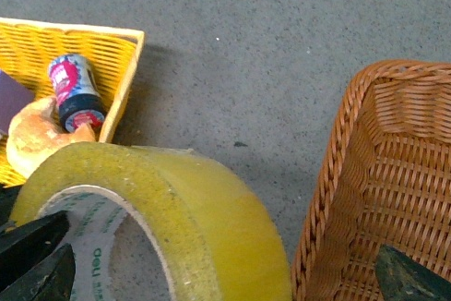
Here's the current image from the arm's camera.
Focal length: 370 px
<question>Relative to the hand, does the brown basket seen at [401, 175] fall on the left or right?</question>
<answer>right</answer>
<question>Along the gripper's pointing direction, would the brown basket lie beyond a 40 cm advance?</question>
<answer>No.</answer>
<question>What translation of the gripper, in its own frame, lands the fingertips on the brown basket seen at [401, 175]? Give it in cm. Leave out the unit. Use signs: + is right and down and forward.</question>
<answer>16.7, 8.3, 18.2</answer>
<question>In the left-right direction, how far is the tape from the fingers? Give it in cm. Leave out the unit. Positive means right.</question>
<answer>-0.9</answer>
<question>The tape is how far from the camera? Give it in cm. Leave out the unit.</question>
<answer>10.3</answer>
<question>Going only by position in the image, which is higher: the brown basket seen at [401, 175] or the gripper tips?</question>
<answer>The brown basket seen at [401, 175].</answer>
